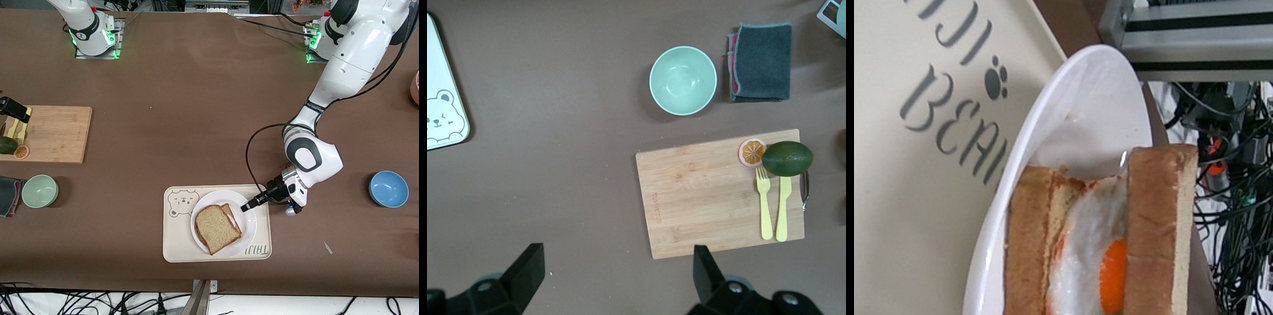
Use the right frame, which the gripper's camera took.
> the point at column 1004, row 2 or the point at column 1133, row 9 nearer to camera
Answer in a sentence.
The point at column 1004, row 2 sits closer.
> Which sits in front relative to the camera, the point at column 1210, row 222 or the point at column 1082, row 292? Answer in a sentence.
I'd say the point at column 1082, row 292.
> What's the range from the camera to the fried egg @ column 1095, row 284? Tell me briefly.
20.4 cm or so.
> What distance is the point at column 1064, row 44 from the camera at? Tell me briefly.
Around 29.0 cm.
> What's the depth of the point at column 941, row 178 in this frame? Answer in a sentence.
It's 19.2 cm away.
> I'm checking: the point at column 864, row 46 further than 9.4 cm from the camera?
yes
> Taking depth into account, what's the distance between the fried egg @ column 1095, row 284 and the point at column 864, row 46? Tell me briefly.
Best guess: 13.2 cm.
